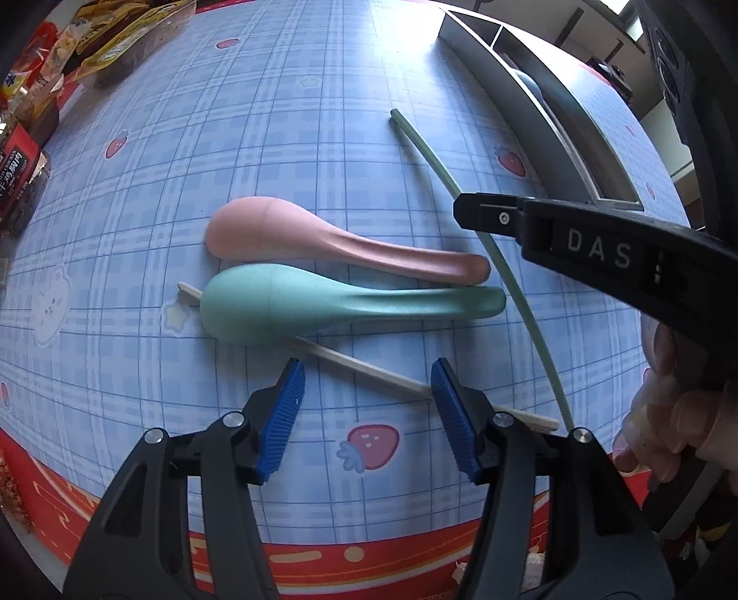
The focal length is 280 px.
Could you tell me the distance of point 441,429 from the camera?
128 millimetres

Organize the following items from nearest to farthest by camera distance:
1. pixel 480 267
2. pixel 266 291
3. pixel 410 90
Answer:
pixel 266 291
pixel 480 267
pixel 410 90

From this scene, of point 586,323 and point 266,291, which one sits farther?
point 586,323

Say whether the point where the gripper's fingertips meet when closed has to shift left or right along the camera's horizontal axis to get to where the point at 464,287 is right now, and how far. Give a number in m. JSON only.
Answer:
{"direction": "right", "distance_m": 0.049}

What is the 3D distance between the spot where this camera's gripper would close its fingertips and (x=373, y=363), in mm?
4

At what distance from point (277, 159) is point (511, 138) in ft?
0.595

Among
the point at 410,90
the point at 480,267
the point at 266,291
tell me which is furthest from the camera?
the point at 410,90

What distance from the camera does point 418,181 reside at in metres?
0.160

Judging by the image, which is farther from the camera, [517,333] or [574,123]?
[574,123]

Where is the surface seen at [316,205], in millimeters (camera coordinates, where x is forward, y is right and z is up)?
(147, -28, 49)

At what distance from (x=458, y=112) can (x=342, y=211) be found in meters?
0.136

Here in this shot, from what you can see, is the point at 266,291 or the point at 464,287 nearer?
the point at 266,291

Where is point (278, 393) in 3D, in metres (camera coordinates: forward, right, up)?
(0.085, -0.029, -0.032)

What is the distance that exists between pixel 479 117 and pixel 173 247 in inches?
9.39

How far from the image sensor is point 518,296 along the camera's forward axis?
142 mm

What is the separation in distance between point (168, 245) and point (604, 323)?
29.5 cm

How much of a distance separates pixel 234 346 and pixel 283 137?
0.130m

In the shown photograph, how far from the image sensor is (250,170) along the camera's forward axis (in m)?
0.148

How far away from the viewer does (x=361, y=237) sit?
136 mm

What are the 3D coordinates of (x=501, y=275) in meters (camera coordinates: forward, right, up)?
(0.145, 0.073, 0.011)

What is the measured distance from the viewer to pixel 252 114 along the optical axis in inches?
6.25

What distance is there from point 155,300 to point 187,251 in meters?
0.033

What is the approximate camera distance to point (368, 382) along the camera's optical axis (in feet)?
0.426

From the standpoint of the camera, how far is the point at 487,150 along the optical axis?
0.177 meters

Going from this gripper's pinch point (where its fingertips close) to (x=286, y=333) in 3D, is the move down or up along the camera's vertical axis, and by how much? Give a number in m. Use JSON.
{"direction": "up", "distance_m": 0.019}

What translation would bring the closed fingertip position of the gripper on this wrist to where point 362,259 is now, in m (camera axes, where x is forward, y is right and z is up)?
(0.004, -0.003, 0.052)

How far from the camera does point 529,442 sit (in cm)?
6.0
